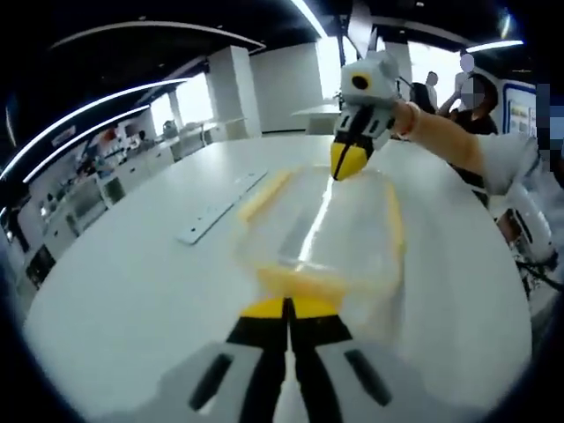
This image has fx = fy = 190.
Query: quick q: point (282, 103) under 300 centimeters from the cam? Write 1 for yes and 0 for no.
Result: 0
